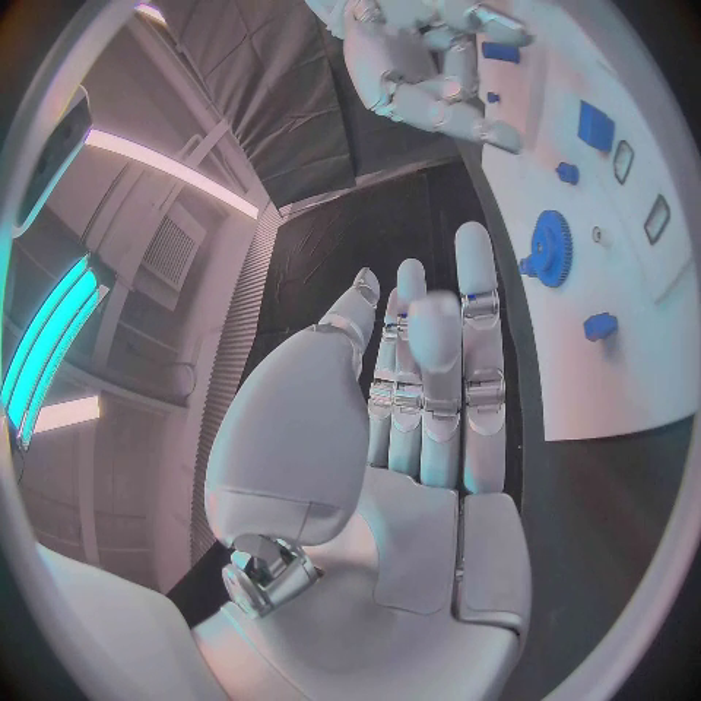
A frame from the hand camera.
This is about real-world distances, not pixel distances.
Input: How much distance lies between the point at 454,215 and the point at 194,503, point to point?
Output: 216.8 cm
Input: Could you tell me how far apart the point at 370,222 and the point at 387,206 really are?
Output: 12.4 cm
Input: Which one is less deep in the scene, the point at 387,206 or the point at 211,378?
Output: the point at 387,206
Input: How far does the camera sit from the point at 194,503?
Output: 102.1 cm
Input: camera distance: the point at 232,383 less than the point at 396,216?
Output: nope
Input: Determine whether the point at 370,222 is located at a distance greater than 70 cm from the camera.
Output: yep
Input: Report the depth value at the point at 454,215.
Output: 77.5 cm
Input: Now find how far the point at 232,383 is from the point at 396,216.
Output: 122.9 cm
